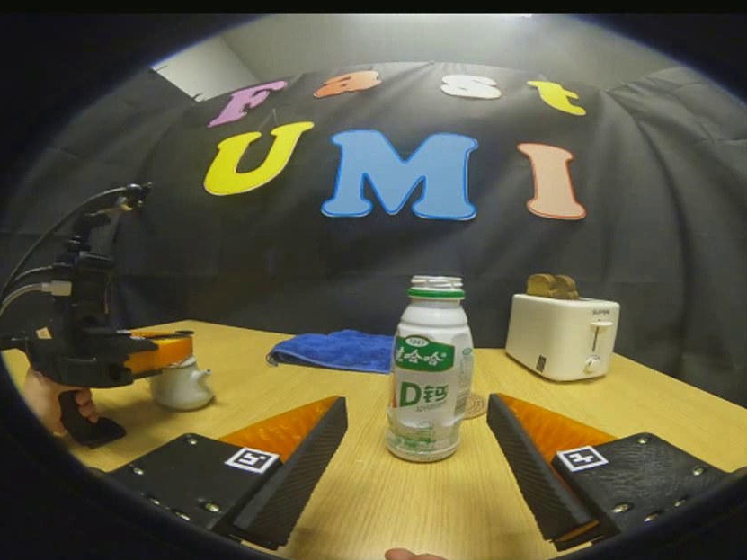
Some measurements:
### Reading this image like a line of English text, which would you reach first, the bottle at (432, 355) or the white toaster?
the bottle

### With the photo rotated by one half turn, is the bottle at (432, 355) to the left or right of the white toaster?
right

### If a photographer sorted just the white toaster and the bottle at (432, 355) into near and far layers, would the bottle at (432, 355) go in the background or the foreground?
the foreground

